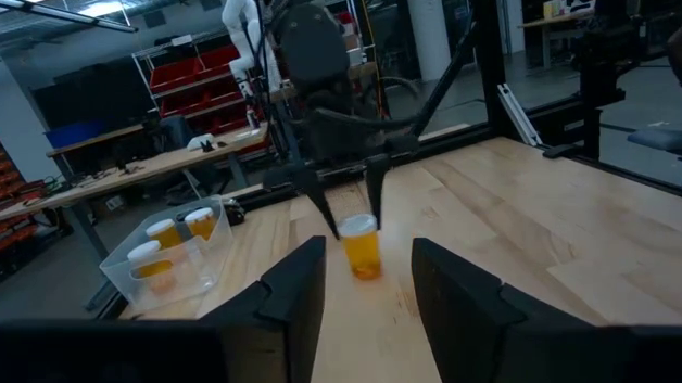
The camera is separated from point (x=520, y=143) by 0.72 metres.
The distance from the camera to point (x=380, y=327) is 0.34 metres.
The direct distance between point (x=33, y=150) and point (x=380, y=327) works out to 5.43 metres.
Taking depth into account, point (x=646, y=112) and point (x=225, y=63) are 4.02 metres apart.
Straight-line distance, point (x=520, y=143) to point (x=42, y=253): 5.22 metres.
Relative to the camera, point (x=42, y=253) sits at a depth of 4.11 metres.
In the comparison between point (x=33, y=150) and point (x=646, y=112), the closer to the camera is point (x=646, y=112).
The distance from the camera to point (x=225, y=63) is 3.97 metres.
